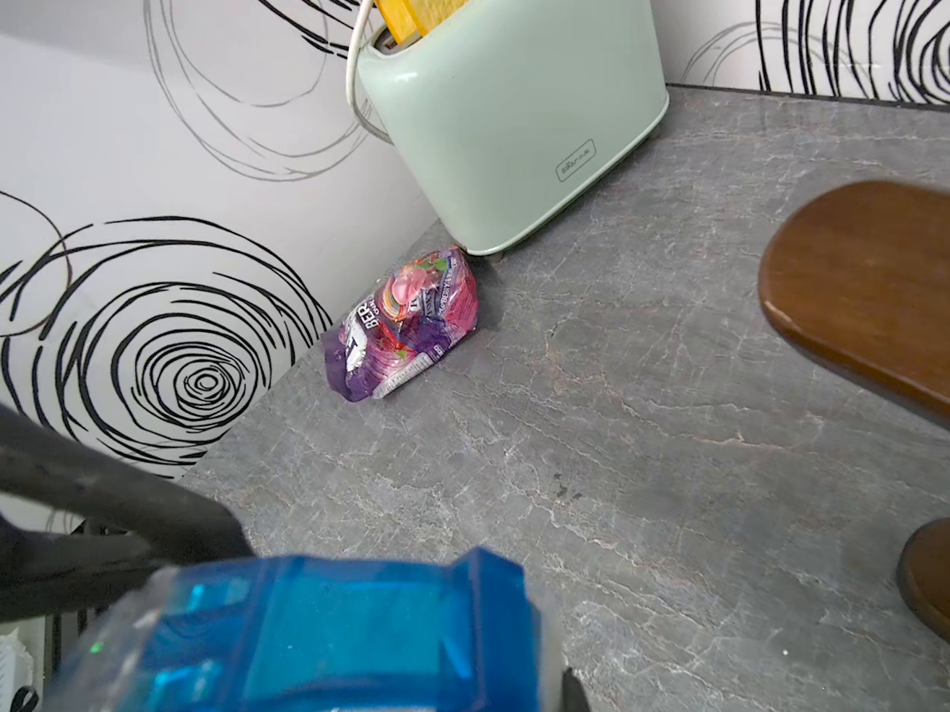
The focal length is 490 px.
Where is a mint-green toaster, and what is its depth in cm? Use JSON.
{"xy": [519, 100], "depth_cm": 36.2}
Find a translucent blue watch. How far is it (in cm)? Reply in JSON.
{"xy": [244, 645], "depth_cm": 6.0}
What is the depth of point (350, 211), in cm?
55.0
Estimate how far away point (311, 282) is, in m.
0.560
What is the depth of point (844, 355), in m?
0.123
